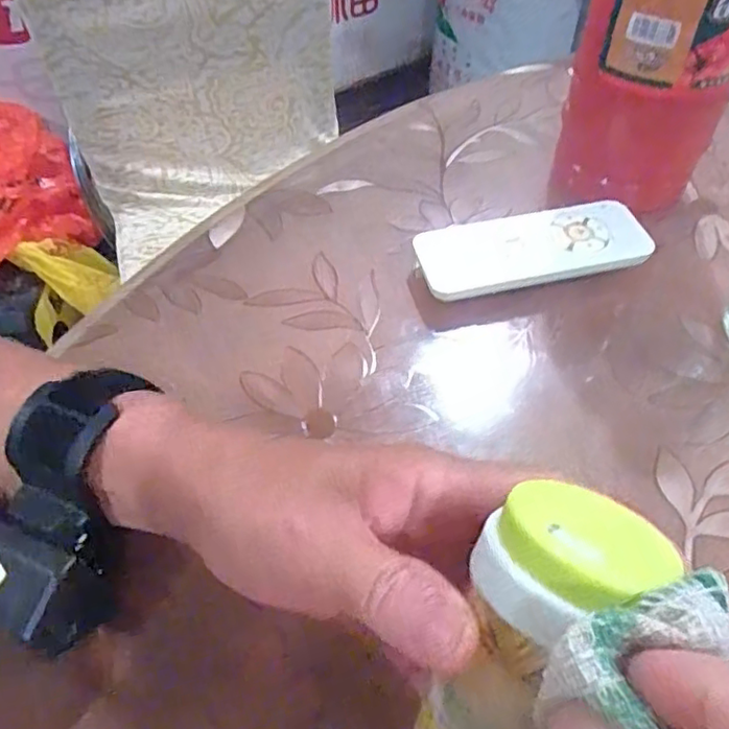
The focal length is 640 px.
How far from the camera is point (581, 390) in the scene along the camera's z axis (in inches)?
12.41

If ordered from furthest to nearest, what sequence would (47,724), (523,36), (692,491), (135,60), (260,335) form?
(523,36)
(135,60)
(260,335)
(692,491)
(47,724)

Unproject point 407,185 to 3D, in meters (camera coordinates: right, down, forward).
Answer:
(0.029, -0.119, 0.423)

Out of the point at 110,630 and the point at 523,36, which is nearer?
the point at 110,630

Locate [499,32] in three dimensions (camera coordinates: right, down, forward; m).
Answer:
(0.274, -0.672, 1.291)

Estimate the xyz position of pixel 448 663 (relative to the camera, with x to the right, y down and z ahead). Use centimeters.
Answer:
(2.1, 7.3, 15.6)

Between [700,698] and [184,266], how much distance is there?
34.0cm

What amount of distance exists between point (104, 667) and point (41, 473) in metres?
0.08

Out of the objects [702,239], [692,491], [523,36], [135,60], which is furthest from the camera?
[523,36]

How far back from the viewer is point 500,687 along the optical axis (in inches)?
6.02

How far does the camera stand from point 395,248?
392mm

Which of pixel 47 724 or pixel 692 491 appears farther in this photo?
pixel 692 491

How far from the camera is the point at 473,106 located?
481mm

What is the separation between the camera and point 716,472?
290 mm

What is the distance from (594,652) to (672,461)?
7.70 inches

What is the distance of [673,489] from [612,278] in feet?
0.44

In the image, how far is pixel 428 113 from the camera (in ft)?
1.55

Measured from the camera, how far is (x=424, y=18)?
1.50 m

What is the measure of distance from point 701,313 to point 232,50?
2.442 ft

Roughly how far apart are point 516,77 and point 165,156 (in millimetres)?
601

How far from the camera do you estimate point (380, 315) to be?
36.0 cm

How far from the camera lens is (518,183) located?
0.43 metres

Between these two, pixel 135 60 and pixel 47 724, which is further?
pixel 135 60
